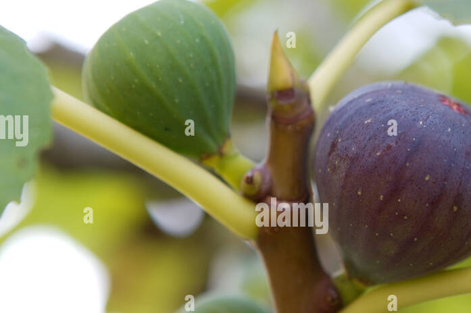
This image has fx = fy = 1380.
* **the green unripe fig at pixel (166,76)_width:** 3 cm
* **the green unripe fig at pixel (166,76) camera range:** 33 cm
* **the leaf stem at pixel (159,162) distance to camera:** 32 cm
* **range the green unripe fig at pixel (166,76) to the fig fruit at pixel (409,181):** 6 cm
